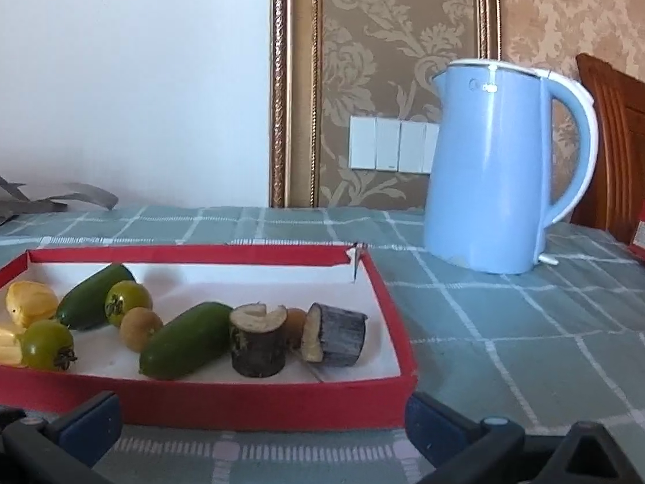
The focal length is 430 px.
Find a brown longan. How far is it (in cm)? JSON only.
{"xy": [141, 329], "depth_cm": 26.7}
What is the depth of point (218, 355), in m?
0.264
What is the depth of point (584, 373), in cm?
24.5
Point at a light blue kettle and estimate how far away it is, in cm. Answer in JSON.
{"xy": [495, 168], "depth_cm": 39.8}
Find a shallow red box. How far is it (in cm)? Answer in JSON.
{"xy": [184, 400], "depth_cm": 20.0}
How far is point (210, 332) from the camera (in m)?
0.257
